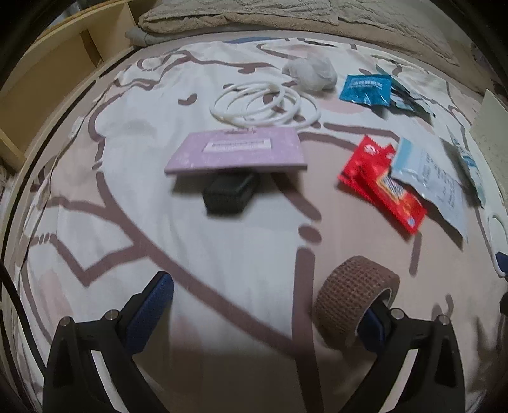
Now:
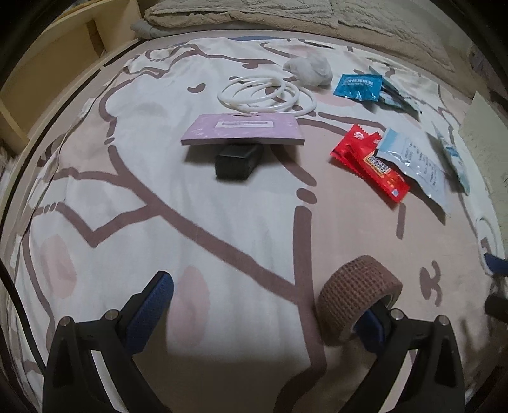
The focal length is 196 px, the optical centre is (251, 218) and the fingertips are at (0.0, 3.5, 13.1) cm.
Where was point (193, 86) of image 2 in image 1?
[184, 98]
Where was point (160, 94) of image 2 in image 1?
[150, 109]
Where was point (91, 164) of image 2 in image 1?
[80, 192]
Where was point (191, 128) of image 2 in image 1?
[177, 153]
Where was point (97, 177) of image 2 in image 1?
[85, 208]
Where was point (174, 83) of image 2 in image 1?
[165, 95]
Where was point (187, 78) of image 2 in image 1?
[178, 89]
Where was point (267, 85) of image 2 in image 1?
[265, 93]
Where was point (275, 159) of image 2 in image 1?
[274, 186]
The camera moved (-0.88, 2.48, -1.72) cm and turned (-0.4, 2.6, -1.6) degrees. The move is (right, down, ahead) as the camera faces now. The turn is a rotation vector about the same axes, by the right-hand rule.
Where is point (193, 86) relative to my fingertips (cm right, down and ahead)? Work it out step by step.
Match in image 1: (184, 98)
Lens distortion: too large to triangulate
Estimated depth ~ 20.8 cm
Right of the camera ~ -7.8 cm
Down from the camera ~ -17.5 cm
Offset = (right, down, depth) - fingertips = (-7.8, -17.5, 20.8) - (0.0, 3.5, 13.1) = (-7.8, -21.0, 7.7) cm
Would the fingertips close on that exact spot? no
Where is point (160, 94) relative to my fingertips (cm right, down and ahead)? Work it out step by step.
Match in image 1: (150, 109)
Lens distortion: large, but it has little effect on this depth
Corrected for the turn = (150, 109) rotated by (0.4, -2.6, 1.6) degrees = (141, 101)
Disparity in x = 141 - 160 = -19 px
Pixels from centre = 141 - 251 = -110 px
Depth = (focal length * move right - pixels from centre * move ahead) / disparity = (196 * (-0.88) - (-110) * (-1.72)) / (-19) = (-172.48 - 189.2) / (-19) = -361.68 / (-19) = 19.0 cm
Right of the camera ~ -11.4 cm
Down from the camera ~ -15.5 cm
Offset = (right, down, depth) - fingertips = (-11.4, -15.5, 19.0) - (0.0, 3.5, 13.1) = (-11.4, -19.0, 5.9) cm
Would the fingertips close on that exact spot? no
